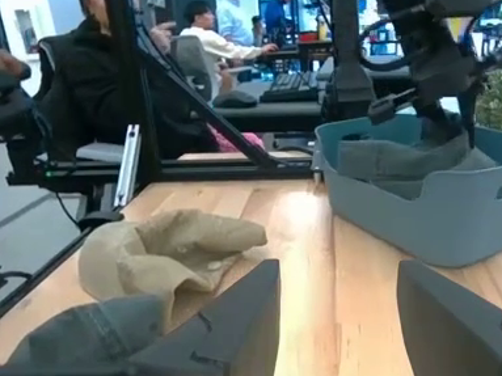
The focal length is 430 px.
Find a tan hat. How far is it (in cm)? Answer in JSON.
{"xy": [136, 261], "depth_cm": 40.7}
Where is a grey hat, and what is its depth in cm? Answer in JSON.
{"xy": [95, 333], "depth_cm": 32.3}
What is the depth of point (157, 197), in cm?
72.2
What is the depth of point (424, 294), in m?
0.088
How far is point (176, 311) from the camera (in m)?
0.416
